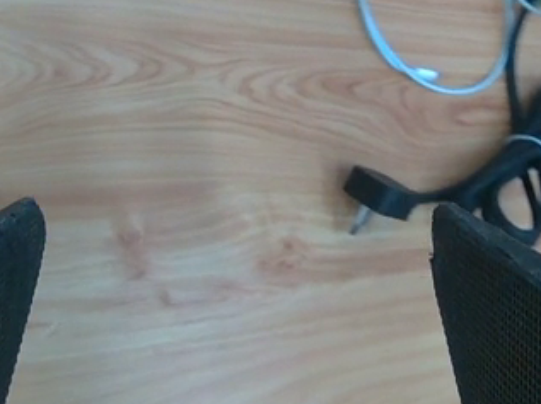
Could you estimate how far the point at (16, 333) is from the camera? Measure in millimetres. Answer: 133 mm
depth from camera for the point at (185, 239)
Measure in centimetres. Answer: 35.8 cm
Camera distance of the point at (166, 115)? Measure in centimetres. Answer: 36.0 cm
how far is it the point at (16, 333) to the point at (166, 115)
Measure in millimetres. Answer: 239 mm
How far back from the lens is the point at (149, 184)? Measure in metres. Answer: 0.352 m
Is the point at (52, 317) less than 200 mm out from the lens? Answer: no
